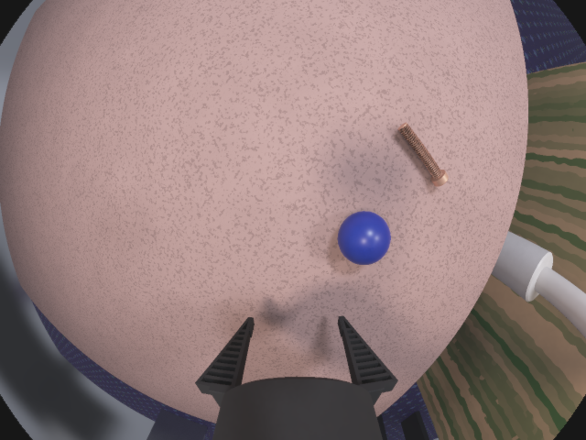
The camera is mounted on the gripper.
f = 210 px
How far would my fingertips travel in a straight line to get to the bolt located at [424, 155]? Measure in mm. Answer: 163 mm
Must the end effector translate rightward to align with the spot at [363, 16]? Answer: yes
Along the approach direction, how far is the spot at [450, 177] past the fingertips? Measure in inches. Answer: 1.5 in
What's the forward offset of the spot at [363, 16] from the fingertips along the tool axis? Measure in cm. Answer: 4.2 cm
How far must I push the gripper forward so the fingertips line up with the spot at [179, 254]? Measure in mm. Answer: 45 mm
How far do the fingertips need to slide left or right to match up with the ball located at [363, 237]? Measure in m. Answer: 0.043 m right
